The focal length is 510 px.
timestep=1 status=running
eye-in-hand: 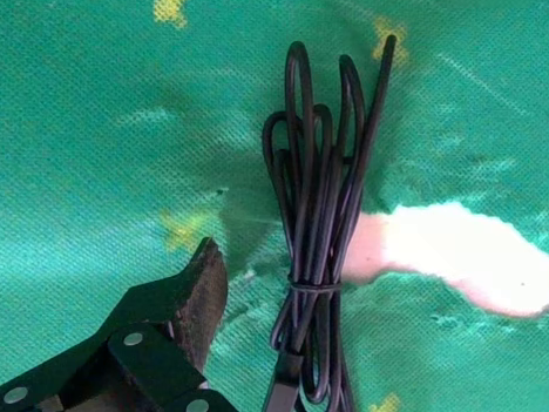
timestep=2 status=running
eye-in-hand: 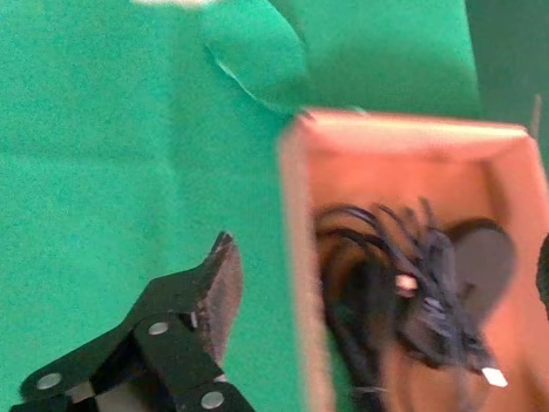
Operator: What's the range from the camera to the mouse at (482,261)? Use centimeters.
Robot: about 35.8 centimeters
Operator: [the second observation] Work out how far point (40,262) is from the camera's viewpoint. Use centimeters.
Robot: about 28.2 centimeters
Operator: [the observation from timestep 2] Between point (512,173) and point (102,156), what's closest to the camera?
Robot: point (102,156)
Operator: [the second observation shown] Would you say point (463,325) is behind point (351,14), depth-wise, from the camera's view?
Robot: nope
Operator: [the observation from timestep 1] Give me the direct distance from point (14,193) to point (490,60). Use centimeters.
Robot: about 15.5 centimeters
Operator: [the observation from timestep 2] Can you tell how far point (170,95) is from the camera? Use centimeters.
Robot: about 33.3 centimeters
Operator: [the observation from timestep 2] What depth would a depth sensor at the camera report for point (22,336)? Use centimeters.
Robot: about 26.9 centimeters
